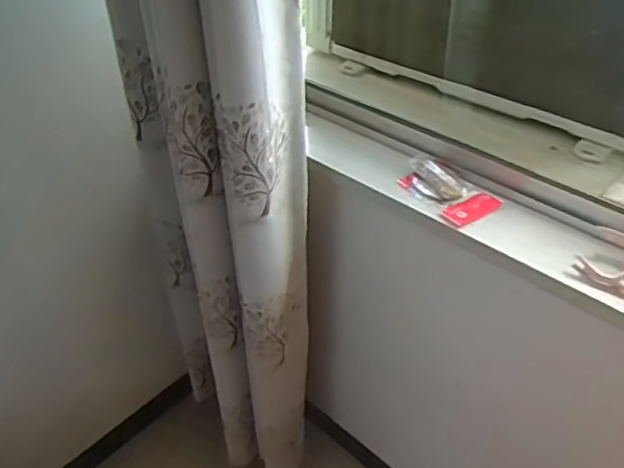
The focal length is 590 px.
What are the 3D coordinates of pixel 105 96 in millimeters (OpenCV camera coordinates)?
(-363, -241, 1021)

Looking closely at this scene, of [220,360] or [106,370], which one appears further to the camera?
[106,370]

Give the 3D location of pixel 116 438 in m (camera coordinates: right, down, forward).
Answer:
(-0.496, 0.520, 1.476)

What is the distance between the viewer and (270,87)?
76.9 cm

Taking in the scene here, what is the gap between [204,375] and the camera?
1.455 meters

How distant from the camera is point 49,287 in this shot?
3.702ft

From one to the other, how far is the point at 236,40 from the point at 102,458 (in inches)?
46.28

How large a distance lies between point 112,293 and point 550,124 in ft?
3.089

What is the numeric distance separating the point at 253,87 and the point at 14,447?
98.8cm

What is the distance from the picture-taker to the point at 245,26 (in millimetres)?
704

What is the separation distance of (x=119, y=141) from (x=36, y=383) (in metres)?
0.549

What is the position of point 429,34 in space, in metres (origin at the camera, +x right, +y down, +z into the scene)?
(0.213, -0.362, 1.094)

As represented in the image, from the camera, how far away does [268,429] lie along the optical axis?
1208mm

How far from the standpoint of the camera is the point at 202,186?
89.8cm

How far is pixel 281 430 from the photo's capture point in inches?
49.51

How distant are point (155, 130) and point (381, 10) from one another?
494 mm

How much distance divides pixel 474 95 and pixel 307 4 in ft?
1.375

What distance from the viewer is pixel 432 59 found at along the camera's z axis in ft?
3.651

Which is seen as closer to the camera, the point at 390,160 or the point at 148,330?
the point at 390,160

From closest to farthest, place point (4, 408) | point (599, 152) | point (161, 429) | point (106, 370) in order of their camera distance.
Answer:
point (599, 152) < point (4, 408) < point (106, 370) < point (161, 429)

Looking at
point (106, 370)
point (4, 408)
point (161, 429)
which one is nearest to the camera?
point (4, 408)

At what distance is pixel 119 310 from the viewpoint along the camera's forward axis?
1.320 meters

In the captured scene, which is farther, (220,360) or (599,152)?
(220,360)
